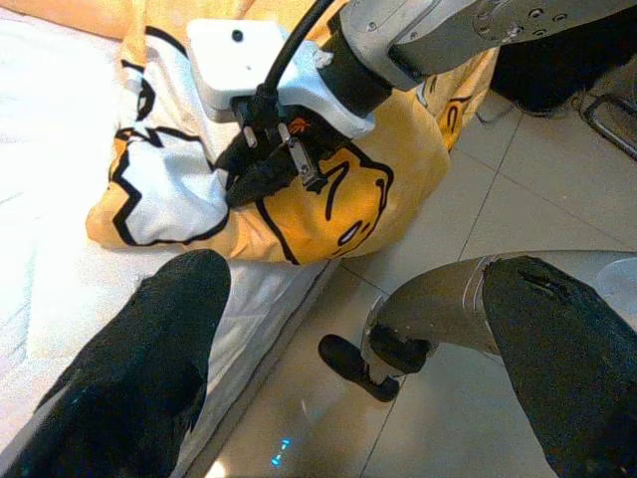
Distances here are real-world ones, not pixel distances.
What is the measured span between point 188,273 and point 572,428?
7.7cm

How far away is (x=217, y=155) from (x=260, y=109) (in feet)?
0.353

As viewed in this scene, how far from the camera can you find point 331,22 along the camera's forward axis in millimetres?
226

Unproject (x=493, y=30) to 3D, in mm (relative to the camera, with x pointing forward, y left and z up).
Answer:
(177, -74, 92)

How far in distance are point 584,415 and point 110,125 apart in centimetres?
32.0

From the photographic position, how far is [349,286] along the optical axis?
2.950 ft

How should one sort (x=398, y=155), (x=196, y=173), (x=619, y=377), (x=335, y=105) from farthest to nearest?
(x=398, y=155)
(x=196, y=173)
(x=335, y=105)
(x=619, y=377)

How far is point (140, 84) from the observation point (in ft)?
0.946

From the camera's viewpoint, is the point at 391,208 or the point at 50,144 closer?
the point at 50,144

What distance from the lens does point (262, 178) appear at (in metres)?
0.248

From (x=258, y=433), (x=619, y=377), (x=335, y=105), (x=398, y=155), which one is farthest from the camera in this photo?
(x=258, y=433)

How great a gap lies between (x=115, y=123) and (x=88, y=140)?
2.3cm

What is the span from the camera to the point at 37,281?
0.243m

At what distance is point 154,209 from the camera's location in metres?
0.248

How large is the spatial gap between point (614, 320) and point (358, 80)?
0.170 meters

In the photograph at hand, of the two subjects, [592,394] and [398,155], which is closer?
[592,394]

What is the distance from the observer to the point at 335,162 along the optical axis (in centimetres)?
32.4

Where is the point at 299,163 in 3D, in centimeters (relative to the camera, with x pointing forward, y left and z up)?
(22.6, 1.3, 4.3)

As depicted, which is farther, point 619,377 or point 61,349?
point 61,349

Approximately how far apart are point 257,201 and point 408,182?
15.7 cm

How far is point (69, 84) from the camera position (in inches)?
11.86

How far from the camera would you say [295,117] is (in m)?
0.213

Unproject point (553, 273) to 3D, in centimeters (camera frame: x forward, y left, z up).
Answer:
(8.7, -4.9, -0.7)
